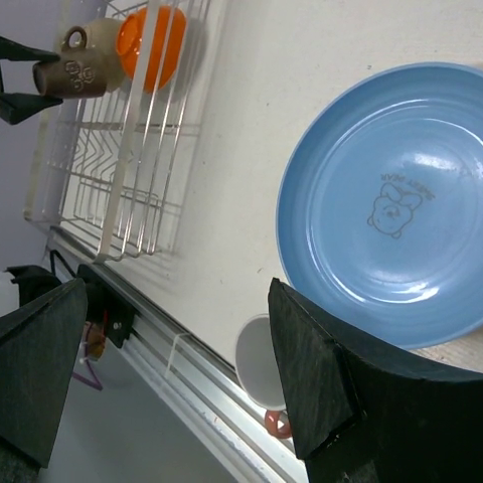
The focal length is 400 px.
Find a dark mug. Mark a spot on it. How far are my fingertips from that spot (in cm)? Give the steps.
Where the fingertips would meet: pixel (175, 288), depth ≈ 14.9 cm
Dark mug: pixel (75, 75), depth ≈ 53.4 cm
Ahead = object depth - fingertip depth = 53.4 - 14.9 = 38.5 cm
Right of the fingertips ≈ -15.0 cm
Down from the fingertips ≈ -24.1 cm
Total distance = √(ahead² + right² + down²) = √(38.5² + (-15.0)² + (-24.1)²) = 47.8 cm
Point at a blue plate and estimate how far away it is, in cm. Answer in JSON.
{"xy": [390, 210], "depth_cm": 29.6}
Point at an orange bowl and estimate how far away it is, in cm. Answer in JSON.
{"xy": [129, 35], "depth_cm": 53.7}
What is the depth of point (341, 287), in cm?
32.2
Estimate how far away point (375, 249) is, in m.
0.303
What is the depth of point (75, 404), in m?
0.713
